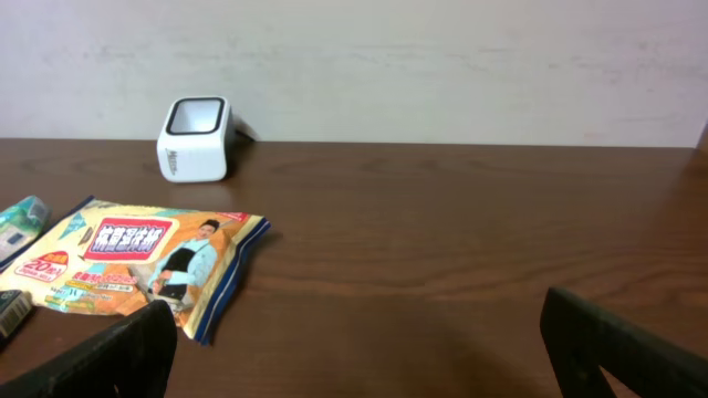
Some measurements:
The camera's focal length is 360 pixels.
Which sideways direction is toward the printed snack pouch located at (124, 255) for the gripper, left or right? Left.
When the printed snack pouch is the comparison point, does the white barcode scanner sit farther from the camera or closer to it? Farther.
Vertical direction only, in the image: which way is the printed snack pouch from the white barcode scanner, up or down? Down.
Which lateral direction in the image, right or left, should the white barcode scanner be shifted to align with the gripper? Right.
